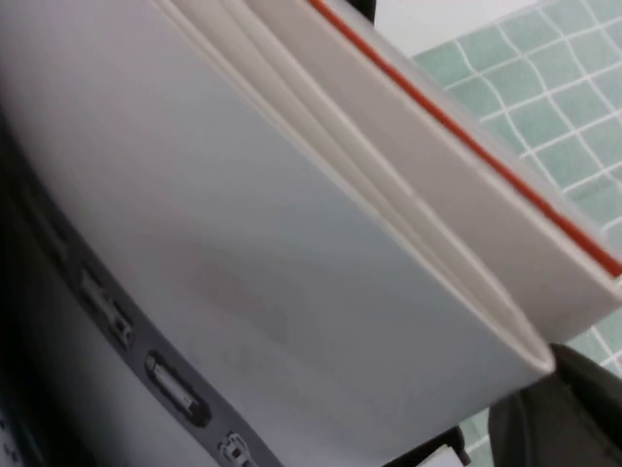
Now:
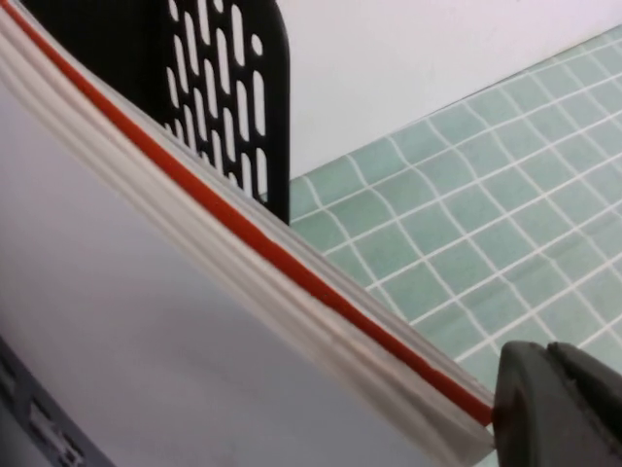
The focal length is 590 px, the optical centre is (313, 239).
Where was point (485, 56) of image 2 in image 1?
out of view
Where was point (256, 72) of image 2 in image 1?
out of view
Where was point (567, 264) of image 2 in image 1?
out of view
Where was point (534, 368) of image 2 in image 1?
on the gripper
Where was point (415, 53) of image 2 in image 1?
out of view
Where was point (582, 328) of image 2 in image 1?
out of view
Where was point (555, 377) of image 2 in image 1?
on the gripper
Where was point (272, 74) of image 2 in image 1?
out of view
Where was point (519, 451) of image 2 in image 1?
on the gripper
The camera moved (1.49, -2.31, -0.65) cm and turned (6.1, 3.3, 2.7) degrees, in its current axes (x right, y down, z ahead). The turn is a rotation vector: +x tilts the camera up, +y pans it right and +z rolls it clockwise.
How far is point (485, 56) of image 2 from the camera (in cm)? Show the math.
In image 1: out of view, so can't triangulate
Estimated depth ~ 54.6 cm
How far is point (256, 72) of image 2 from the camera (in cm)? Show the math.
In image 1: out of view, so can't triangulate
Estimated depth ~ 22.9 cm
